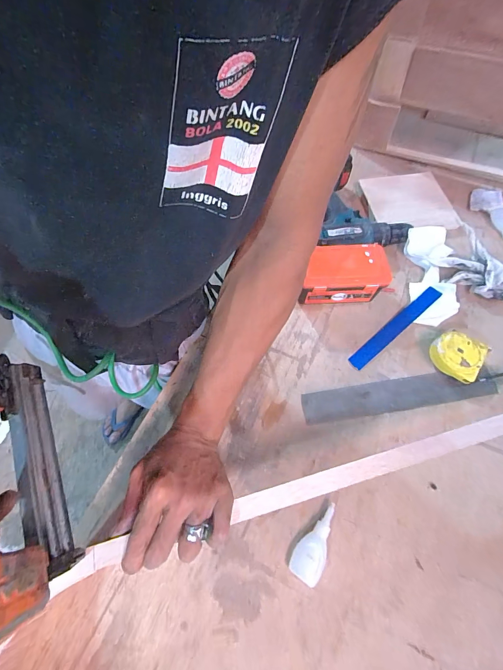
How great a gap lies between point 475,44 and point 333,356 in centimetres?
62.0

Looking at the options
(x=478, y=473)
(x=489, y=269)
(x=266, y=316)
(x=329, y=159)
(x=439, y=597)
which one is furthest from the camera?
(x=489, y=269)

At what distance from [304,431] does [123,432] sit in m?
0.94

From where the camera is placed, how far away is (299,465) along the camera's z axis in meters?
0.43

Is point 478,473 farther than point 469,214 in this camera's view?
No

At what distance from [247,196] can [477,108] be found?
0.69 m

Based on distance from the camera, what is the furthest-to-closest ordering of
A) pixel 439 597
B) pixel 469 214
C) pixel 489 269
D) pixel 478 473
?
pixel 469 214
pixel 489 269
pixel 478 473
pixel 439 597

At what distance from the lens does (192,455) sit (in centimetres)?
33.8

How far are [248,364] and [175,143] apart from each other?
0.730 ft

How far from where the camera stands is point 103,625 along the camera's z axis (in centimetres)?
35.8

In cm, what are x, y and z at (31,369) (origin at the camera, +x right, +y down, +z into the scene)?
(-24.4, 3.7, 33.7)

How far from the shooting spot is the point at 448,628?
0.36 metres

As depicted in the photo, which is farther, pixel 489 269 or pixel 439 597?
pixel 489 269

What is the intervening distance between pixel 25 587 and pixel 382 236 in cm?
61.9

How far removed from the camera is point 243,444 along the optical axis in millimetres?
443

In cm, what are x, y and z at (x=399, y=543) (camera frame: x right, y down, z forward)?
(17.8, 25.0, 39.6)

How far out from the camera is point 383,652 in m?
0.35

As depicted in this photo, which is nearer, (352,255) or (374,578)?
(374,578)

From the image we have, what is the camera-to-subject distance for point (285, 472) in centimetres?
43.0

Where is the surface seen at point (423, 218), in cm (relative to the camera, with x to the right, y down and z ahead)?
(32.7, -22.4, 59.7)

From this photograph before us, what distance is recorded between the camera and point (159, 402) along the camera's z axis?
46.5cm

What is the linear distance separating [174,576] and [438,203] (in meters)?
0.75

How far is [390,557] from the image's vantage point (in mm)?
390
